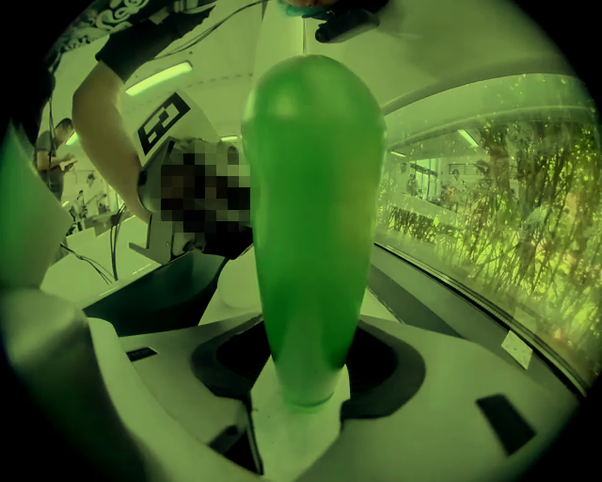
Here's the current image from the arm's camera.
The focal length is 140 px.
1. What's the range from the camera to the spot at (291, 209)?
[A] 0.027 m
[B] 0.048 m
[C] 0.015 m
[B] 0.048 m
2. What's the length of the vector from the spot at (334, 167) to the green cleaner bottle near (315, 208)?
0.015 m
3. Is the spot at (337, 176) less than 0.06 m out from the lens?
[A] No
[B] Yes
[B] Yes
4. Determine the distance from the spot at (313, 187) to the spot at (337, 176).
0.009 m
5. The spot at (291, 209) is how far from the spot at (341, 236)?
0.020 m
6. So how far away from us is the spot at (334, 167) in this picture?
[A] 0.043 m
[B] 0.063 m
[A] 0.043 m
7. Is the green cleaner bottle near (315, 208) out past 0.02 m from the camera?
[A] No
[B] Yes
[B] Yes
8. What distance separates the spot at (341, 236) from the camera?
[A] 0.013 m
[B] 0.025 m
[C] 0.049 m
[C] 0.049 m
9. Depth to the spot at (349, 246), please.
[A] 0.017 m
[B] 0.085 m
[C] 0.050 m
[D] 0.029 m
[C] 0.050 m
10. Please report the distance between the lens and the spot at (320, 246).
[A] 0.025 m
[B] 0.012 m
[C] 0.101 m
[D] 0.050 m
[D] 0.050 m
